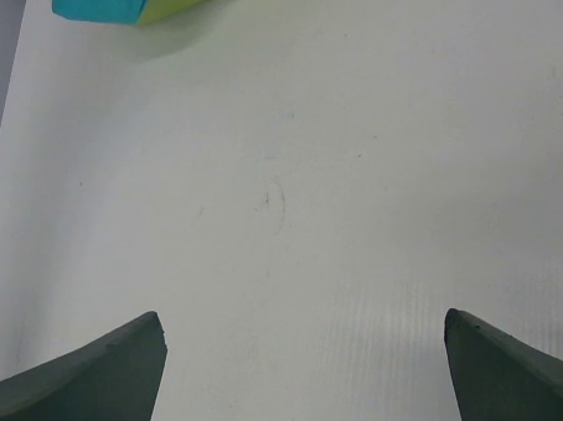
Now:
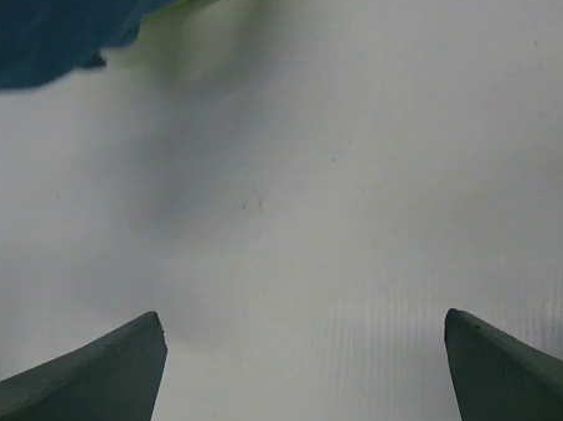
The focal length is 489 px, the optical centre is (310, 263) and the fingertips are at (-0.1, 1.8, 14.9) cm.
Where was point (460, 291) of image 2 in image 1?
[482, 292]
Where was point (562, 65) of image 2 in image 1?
out of view
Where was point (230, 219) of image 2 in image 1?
[251, 213]
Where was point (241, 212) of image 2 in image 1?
[263, 206]
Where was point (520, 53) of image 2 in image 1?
[554, 55]
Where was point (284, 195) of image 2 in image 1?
[307, 190]
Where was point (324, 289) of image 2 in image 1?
[344, 285]
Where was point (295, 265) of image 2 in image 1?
[316, 261]
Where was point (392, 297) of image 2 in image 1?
[413, 296]
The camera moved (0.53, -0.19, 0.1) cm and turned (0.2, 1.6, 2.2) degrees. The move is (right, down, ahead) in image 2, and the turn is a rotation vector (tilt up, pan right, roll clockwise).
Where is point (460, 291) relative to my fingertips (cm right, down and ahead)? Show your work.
Same point in image 1: (482, 292)
Lens distortion: small
Without the rotation = (482, 292) rotated by (-0.2, -1.6, -2.2) degrees = (468, 287)
Disparity in x = 468 − 460 = 8 px, too small to triangulate
Depth ≈ 27.5 cm
Right of the camera = (x − centre x) × depth ÷ focal length = (460 − 310) × 27.5 ÷ 489 = 8.4 cm
Down from the camera = (y − centre y) × depth ÷ focal length = (291 − 263) × 27.5 ÷ 489 = 1.6 cm
From the fingertips = (right, down, depth) − fingertips = (8.4, 1.6, 27.5) − (-0.1, 1.8, 14.9) = (8.5, -0.2, 12.6) cm
Between the fingers? no
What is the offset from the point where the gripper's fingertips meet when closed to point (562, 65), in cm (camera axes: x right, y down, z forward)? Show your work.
Same point in image 1: out of view, so can't triangulate
Depth ≈ 26.1 cm
Right of the camera ≈ 13.6 cm
Down from the camera ≈ -10.7 cm
From the fingertips = (right, down, depth) − fingertips = (13.6, -10.7, 26.1) − (-0.1, 1.8, 14.9) = (13.7, -12.5, 11.2) cm
Between the fingers? no
